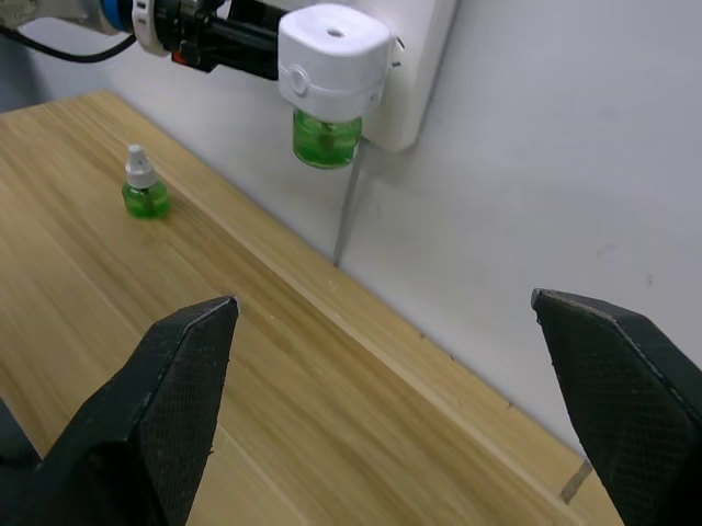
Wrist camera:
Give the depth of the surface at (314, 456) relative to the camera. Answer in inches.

~12.7 in.

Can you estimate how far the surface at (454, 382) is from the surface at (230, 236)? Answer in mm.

~277 mm.

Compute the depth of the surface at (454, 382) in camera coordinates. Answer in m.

~0.397 m.

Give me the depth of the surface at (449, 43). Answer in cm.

~26.2 cm.

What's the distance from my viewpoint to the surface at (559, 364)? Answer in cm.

~9.2 cm.

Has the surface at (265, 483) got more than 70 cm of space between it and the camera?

Nope.

